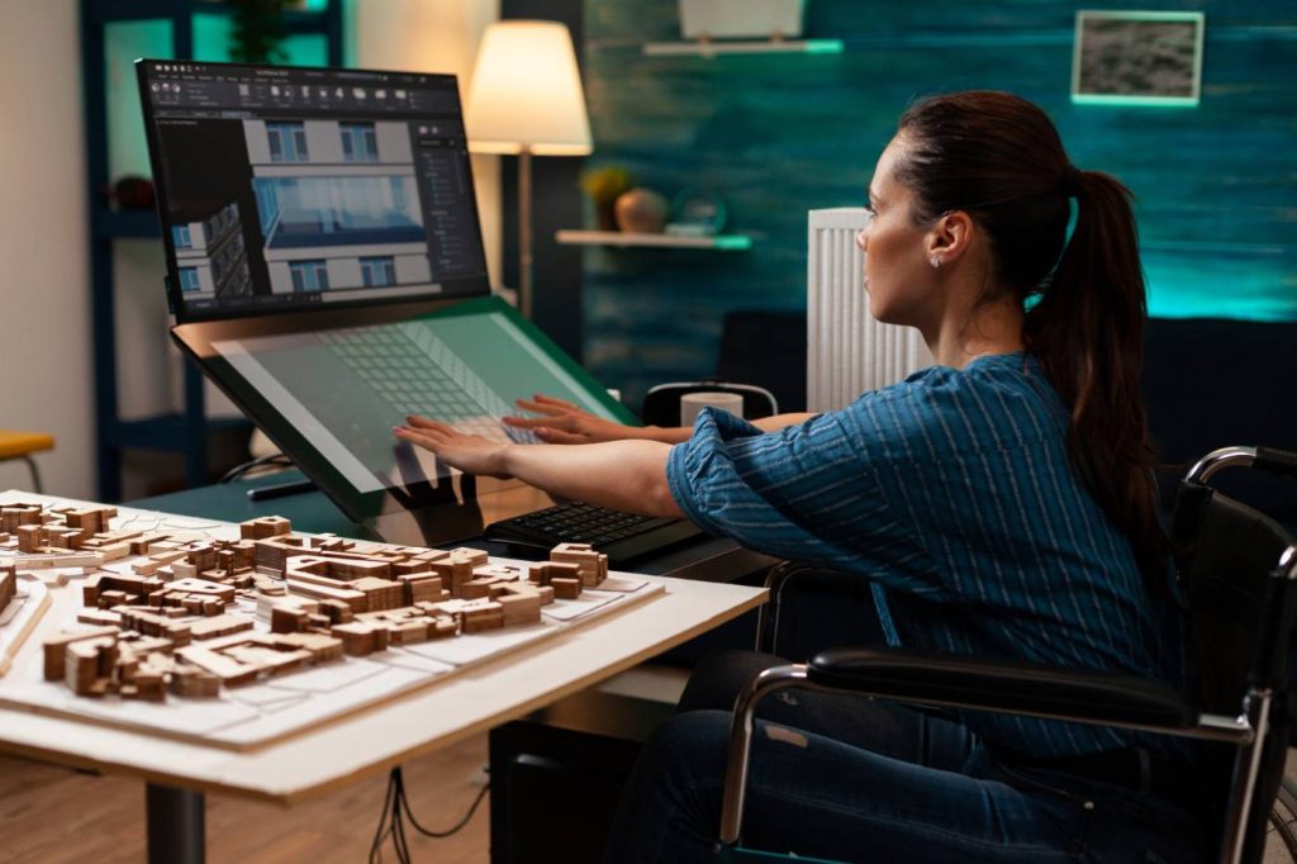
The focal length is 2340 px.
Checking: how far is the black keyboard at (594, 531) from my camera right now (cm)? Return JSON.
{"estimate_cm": 307.3}
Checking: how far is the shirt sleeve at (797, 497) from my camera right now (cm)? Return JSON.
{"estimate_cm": 275.7}
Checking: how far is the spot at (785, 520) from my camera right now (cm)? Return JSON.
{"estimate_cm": 275.9}
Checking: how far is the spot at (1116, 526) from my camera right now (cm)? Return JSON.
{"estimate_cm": 278.3}
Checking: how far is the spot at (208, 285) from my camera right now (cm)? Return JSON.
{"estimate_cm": 317.1}
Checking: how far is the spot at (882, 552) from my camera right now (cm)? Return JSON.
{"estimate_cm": 277.1}
